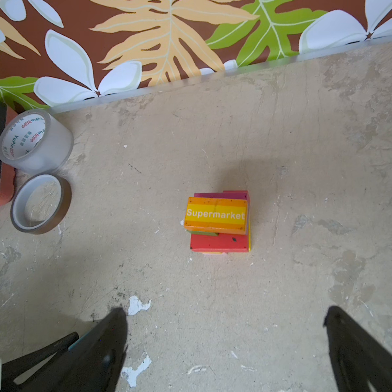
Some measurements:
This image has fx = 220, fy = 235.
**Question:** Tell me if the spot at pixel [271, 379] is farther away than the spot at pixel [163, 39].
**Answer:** nope

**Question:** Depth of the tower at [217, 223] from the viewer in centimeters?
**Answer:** roughly 20 cm

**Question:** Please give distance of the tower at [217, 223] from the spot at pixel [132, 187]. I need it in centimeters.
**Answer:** roughly 19 cm

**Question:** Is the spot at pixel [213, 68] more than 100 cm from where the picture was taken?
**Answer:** nope

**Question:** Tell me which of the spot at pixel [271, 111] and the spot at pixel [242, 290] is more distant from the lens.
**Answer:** the spot at pixel [271, 111]

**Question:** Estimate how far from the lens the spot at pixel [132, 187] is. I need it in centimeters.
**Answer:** roughly 35 cm

